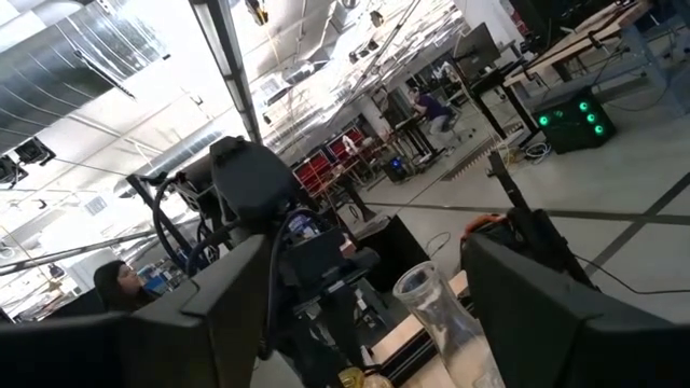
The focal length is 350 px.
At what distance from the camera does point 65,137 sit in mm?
3460

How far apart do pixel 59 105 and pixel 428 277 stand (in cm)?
290.0

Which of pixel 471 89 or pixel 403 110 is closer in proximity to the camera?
pixel 471 89

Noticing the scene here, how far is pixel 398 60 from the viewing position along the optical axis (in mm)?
4787

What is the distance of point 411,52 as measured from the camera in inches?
186.22

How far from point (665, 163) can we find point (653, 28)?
1.089 meters

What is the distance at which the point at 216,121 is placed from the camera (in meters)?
4.871

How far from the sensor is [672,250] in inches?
57.13

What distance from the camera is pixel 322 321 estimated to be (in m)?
0.332

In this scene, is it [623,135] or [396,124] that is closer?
[623,135]

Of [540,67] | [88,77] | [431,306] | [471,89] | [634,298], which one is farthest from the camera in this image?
[471,89]

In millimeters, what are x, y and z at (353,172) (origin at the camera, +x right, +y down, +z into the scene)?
(125, -282, 5113)

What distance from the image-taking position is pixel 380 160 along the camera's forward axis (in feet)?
16.713

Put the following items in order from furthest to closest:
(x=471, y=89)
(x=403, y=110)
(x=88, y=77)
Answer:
(x=403, y=110), (x=471, y=89), (x=88, y=77)

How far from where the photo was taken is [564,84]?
9.502 feet

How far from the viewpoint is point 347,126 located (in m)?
5.084

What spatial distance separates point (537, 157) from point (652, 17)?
1209mm

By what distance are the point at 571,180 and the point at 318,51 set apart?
3.696 m

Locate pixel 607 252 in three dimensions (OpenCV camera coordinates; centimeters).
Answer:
(126.8, 29.2, 166.7)

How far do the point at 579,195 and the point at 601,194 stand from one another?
0.144 meters

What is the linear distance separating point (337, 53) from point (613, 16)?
10.926ft

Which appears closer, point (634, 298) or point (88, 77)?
point (634, 298)

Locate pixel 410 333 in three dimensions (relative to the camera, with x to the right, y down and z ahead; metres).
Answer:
(0.157, 0.338, 0.834)
